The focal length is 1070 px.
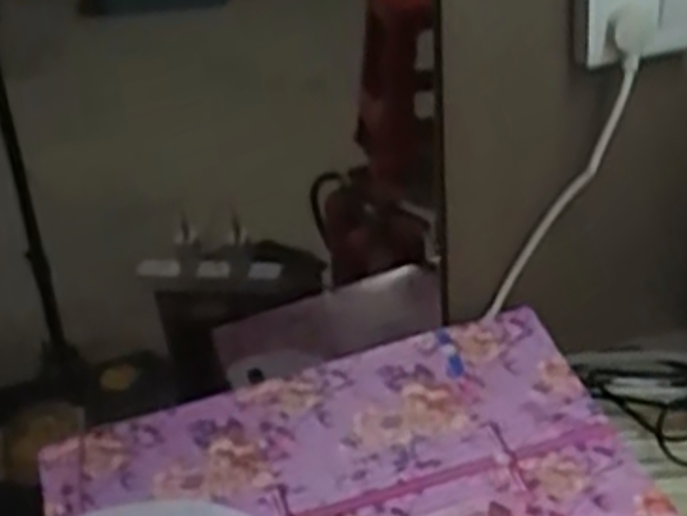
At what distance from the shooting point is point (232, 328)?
1.73 m

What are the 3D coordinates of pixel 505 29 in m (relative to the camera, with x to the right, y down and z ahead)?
(0.115, -0.162, 0.757)

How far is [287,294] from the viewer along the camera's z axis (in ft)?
5.93

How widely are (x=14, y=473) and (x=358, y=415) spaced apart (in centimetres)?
93.1

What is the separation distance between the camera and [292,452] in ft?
2.52

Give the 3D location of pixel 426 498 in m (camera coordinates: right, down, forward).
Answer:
(0.055, 0.161, 0.715)

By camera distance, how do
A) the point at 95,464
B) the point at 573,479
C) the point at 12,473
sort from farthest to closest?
the point at 12,473 → the point at 95,464 → the point at 573,479

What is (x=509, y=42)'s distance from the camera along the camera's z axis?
30.09 inches

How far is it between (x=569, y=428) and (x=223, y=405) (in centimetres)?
26.1

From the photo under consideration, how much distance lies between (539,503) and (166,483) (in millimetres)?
259

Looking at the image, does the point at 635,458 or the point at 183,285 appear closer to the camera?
the point at 635,458

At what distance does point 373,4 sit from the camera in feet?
8.05

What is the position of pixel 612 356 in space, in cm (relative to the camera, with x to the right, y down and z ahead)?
(22.2, 8.2, 88.0)

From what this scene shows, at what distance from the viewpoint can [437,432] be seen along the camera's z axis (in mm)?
759

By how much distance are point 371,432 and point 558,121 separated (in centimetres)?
27.4

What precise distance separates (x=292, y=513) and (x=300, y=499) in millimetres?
11

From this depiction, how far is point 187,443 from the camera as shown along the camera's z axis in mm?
797

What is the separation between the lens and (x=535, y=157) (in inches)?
32.49

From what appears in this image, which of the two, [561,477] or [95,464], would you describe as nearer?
[561,477]

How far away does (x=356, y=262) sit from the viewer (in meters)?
1.82

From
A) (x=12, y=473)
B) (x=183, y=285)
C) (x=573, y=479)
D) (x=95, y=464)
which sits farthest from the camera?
(x=183, y=285)

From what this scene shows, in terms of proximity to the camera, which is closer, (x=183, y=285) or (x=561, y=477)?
(x=561, y=477)

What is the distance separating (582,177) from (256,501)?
33.5 centimetres
